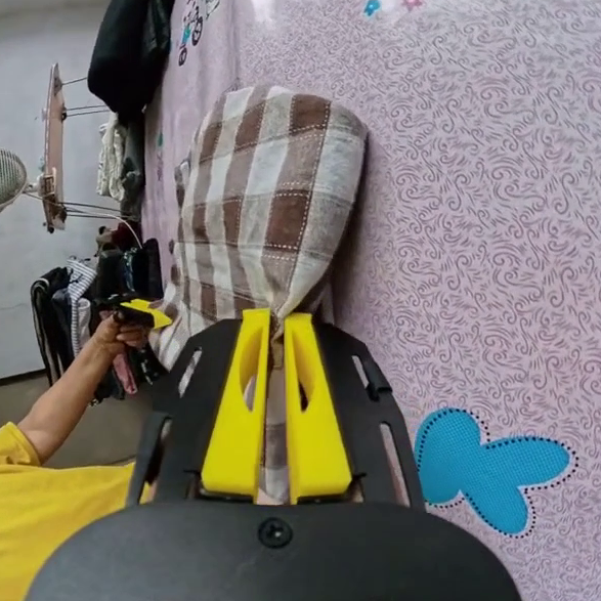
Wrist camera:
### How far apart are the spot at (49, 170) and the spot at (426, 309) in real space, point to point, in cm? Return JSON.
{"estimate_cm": 116.5}

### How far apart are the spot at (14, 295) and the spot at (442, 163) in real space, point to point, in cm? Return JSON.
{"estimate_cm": 188.5}

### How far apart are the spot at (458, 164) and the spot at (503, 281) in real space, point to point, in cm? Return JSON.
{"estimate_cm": 5.8}

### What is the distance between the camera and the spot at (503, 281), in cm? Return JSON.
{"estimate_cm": 11.3}

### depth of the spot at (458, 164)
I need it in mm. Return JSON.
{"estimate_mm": 118}

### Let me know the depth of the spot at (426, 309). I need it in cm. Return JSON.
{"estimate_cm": 14.4}

